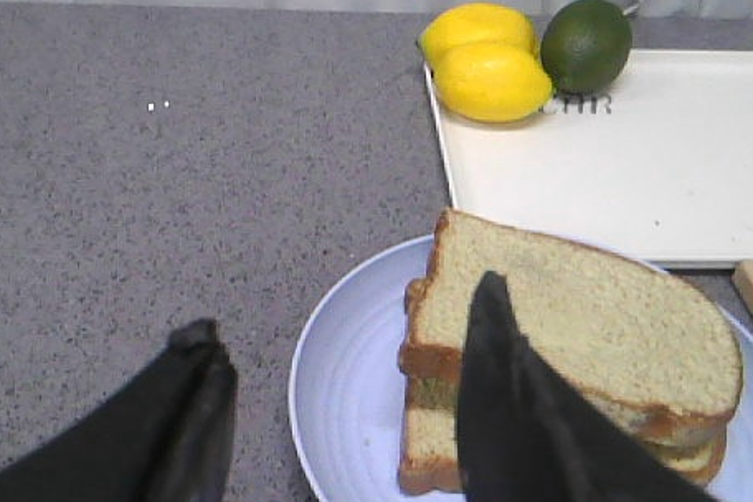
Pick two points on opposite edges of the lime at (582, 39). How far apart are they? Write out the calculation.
True size ≈ 6.7 cm
Endpoints: (563, 7), (608, 82)
Apparent size = sqrt((608 - 563)^2 + (82 - 7)^2) = 87 px
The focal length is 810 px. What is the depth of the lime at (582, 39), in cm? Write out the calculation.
Depth = focal length * true size / apparent size = 810 * 6.7 / 87 = 62.4 cm
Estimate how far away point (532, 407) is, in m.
0.094
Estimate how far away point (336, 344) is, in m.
0.392
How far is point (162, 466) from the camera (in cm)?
8.3
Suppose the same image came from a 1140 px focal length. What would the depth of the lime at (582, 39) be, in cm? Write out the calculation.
Depth = focal length * true size / apparent size = 1140 * 6.7 / 87 = 87.8 cm
